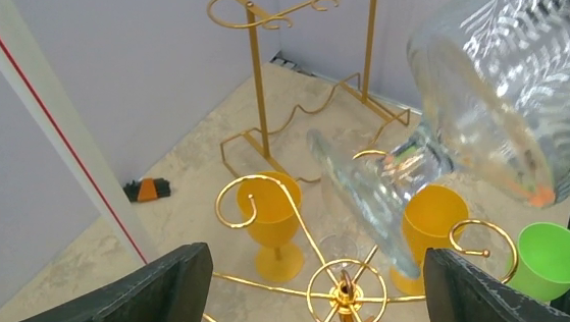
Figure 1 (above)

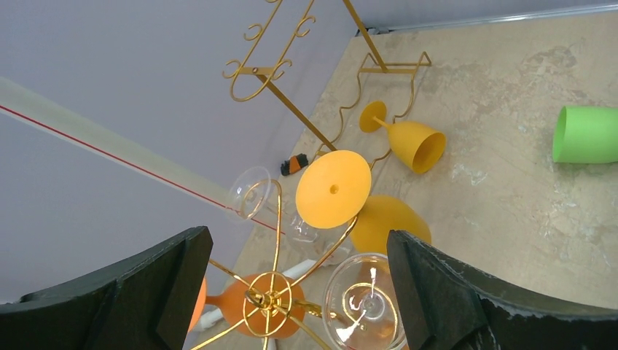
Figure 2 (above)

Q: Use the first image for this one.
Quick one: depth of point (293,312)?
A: about 62.5 cm
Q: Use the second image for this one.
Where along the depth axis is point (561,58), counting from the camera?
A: about 55.4 cm
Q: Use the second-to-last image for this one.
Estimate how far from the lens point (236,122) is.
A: about 90.2 cm
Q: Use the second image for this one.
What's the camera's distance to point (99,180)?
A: about 53.4 cm
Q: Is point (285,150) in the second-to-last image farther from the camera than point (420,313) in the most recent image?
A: yes
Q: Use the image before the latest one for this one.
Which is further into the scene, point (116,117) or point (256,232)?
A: point (116,117)
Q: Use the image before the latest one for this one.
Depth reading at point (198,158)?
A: about 84.0 cm
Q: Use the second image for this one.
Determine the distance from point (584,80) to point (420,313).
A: about 62.5 cm
